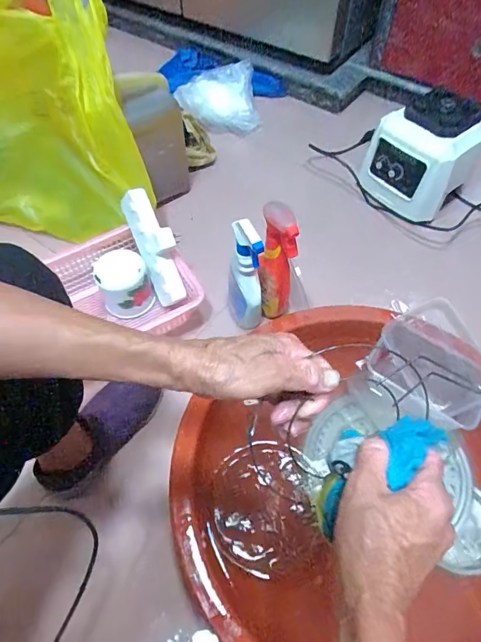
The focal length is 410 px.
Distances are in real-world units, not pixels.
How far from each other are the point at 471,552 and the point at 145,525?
472mm

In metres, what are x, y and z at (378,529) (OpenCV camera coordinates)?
(0.083, 0.125, 0.247)

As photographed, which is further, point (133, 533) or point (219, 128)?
point (219, 128)

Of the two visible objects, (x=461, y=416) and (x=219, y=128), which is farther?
(x=219, y=128)

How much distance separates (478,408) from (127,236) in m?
0.70

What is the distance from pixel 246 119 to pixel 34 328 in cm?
113.5

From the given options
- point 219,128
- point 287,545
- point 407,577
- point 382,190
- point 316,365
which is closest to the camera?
point 407,577

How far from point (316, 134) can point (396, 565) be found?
1.32 metres

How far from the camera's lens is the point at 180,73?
150.9 cm

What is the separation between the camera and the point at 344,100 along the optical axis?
4.327 feet

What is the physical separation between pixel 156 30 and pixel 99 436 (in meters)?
1.18

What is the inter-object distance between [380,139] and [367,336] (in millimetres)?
527

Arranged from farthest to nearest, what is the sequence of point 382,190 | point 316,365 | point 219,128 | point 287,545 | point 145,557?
point 219,128 > point 382,190 > point 145,557 > point 287,545 > point 316,365

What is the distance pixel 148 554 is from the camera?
2.047 feet

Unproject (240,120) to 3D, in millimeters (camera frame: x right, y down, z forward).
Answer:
(1, -588, 1205)

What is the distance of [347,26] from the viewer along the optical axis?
1235mm

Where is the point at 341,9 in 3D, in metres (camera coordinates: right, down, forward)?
(0.284, -0.878, 1.156)

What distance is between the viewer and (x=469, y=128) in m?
0.90

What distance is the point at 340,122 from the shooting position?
132.8 cm

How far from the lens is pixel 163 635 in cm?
57.0

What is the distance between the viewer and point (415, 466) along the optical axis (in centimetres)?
28.7

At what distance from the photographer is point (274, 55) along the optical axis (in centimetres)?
122.6

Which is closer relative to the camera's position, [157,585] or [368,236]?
[157,585]
